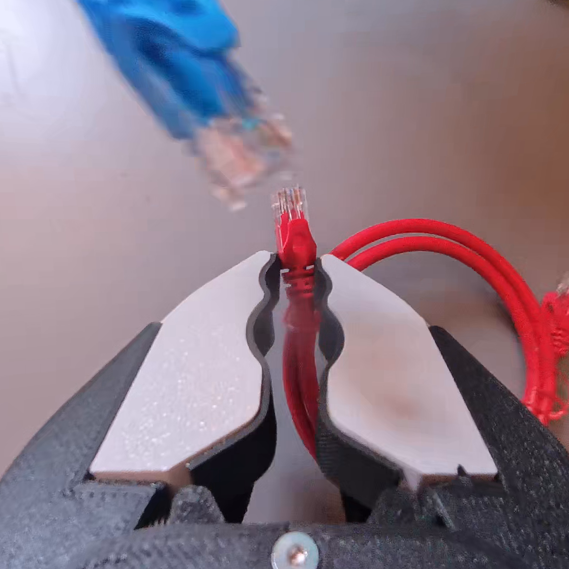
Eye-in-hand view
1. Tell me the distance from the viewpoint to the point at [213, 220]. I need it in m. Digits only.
0.175
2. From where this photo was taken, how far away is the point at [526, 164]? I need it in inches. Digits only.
7.9
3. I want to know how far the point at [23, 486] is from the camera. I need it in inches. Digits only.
2.5
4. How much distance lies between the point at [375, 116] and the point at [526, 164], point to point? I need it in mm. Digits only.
83
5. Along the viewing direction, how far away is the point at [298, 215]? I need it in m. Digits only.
0.137
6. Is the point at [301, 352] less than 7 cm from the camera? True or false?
False.
